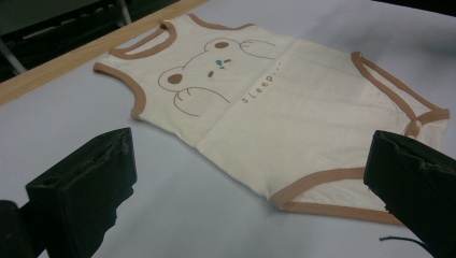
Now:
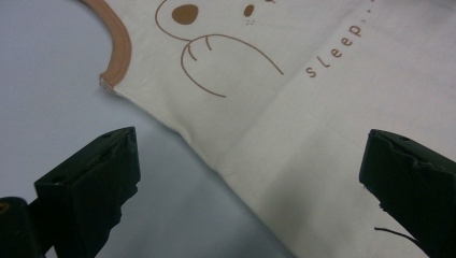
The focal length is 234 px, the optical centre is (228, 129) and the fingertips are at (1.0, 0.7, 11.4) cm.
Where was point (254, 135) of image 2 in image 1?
[214, 131]
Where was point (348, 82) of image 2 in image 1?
[265, 103]
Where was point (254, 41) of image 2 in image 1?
[213, 88]
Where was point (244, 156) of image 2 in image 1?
[210, 140]
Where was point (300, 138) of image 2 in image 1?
[239, 130]
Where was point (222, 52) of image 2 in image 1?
[196, 95]
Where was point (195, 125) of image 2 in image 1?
[183, 129]
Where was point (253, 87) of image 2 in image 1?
[213, 110]
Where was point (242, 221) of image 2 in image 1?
[211, 175]
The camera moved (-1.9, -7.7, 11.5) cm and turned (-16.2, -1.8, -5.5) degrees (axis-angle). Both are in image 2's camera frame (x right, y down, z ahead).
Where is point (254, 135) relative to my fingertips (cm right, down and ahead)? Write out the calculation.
In image 1: (214, 131)
Lens distortion: small
With the camera's turn undone = (214, 131) rotated by (16.2, 1.8, 5.5) degrees = (224, 62)
Disparity in y = 62 - 135 = -73 px
Pixels from centre = 62 - 129 = -67 px
Depth = (focal length * move down - pixels from centre * move ahead) / disparity = (234 * (-7.7) - (-67) * 11.5) / (-73) = (-1801.8 - (-770.5)) / (-73) = -1031.3 / (-73) = 14.1 cm
Right of the camera = (x - centre x) * depth / focal length = (254 - 228) * 14.1 / 234 = 1.6 cm
Down from the camera = (y - centre y) * depth / focal length = (135 - 129) * 14.1 / 234 = 0.4 cm
From the fingertips = (right, down, depth) - fingertips = (1.6, 0.4, 14.1) - (1.0, 0.7, 11.4) = (0.6, -0.3, 2.7) cm
Is that point where the fingertips would close? no
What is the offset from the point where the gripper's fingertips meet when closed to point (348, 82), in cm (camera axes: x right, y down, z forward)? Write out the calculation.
In image 1: (265, 103)
Lens distortion: small
With the camera's turn undone = (265, 103) rotated by (16.2, 1.8, 5.5) degrees = (282, 36)
Disparity in x = 282 - 348 = -66 px
Pixels from centre = 282 - 228 = 54 px
Depth = (focal length * move right - pixels from centre * move ahead) / disparity = (234 * (-1.9) - 54 * 11.5) / (-66) = (-444.6 - 621) / (-66) = -1065.6 / (-66) = 16.1 cm
Right of the camera = (x - centre x) * depth / focal length = (348 - 228) * 16.1 / 234 = 8.3 cm
Down from the camera = (y - centre y) * depth / focal length = (82 - 129) * 16.1 / 234 = -3.2 cm
From the fingertips = (right, down, depth) - fingertips = (8.3, -3.2, 16.1) - (1.0, 0.7, 11.4) = (7.3, -3.9, 4.7) cm
Is that point where the fingertips would close? no
